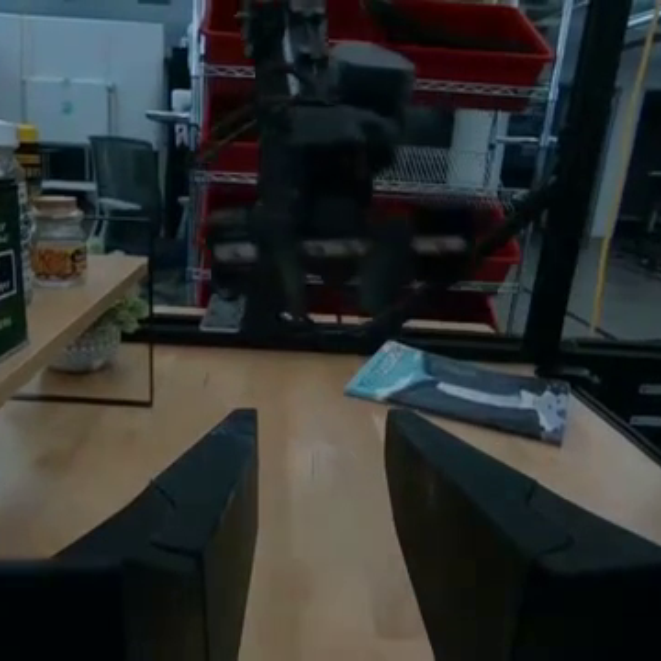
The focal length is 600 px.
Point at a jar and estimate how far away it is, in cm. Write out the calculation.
Position in the image: (59, 245)
Endpoints: (35, 241), (85, 241)
Span in the image = 85 − 35 = 50 px
Physical span ≈ 3.2 cm
Distance from the camera = focal length × physical span / span in the image = 600 × 3.2 / 50 = 38.4 cm
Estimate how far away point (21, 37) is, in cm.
443.0
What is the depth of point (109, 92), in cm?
454.0
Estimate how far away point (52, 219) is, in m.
0.40
